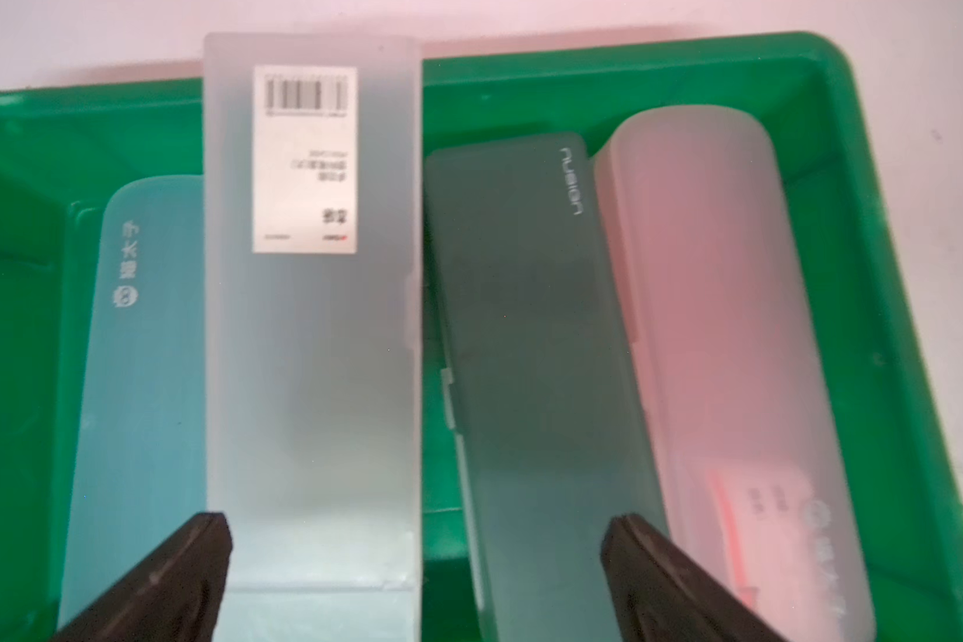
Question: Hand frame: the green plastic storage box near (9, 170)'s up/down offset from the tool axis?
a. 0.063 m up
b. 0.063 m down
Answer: a.

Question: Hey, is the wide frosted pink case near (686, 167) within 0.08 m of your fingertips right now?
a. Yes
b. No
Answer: b.

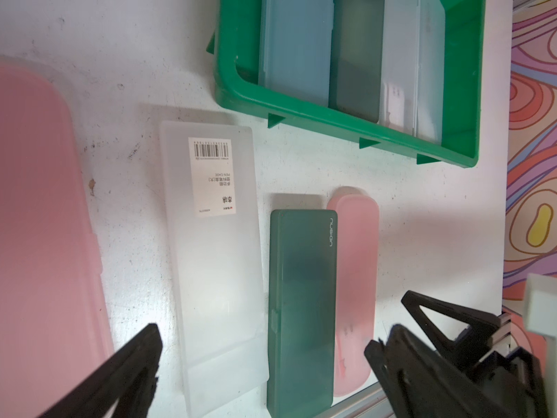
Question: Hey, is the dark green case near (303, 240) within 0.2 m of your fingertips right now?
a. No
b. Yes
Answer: b.

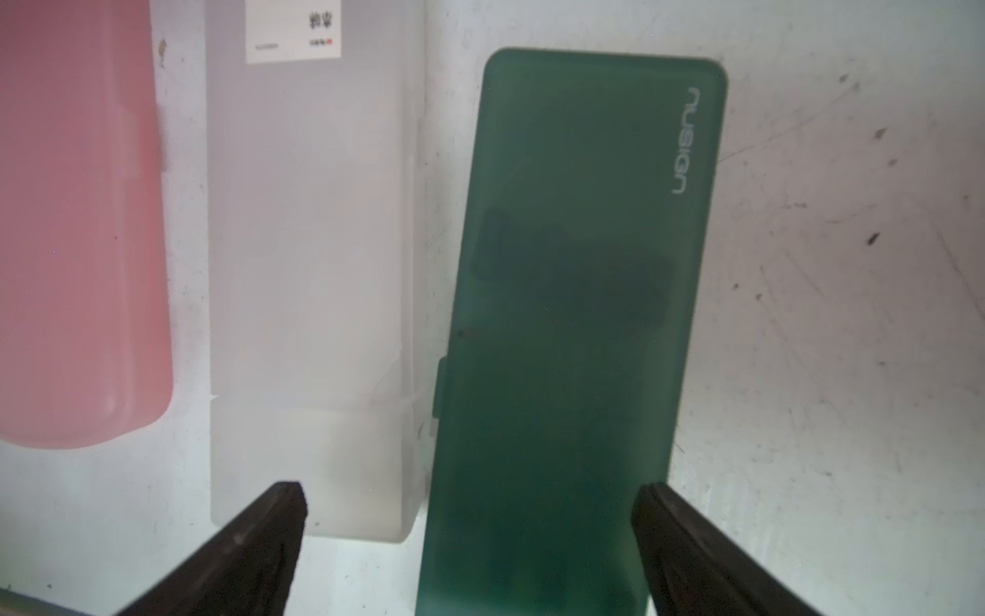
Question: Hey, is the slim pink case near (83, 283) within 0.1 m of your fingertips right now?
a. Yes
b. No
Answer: b.

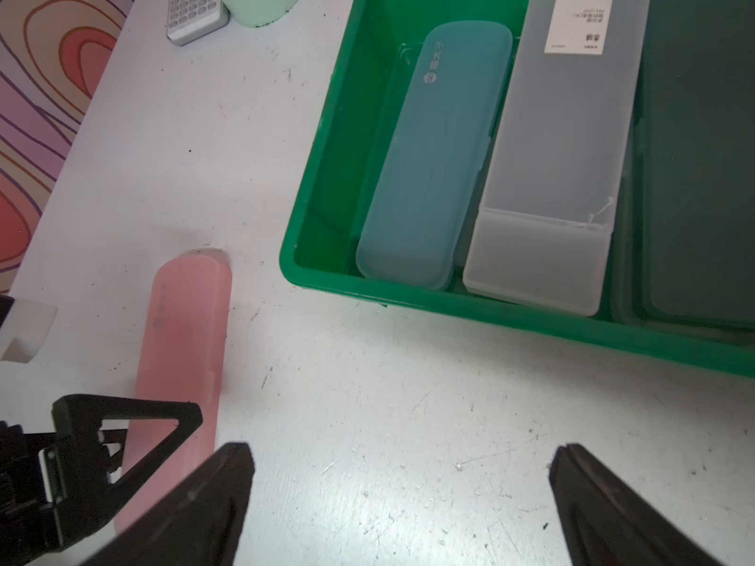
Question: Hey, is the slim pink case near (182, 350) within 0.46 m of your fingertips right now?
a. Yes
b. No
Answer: a.

